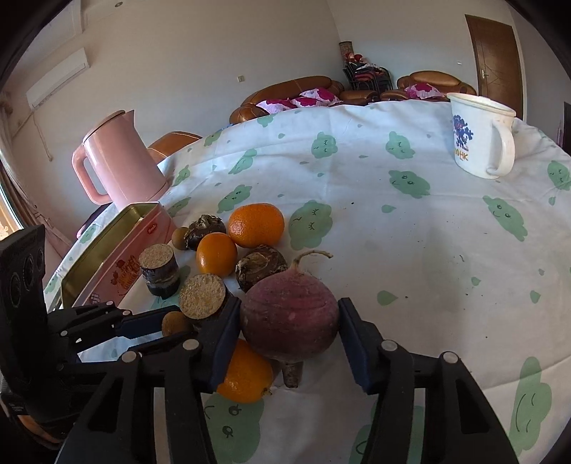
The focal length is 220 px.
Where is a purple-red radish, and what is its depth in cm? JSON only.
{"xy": [290, 315], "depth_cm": 9.0}
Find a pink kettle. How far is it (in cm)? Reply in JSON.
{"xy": [118, 157], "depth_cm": 31.9}
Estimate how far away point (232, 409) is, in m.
0.10
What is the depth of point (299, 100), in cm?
227.8
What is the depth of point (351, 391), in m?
0.09
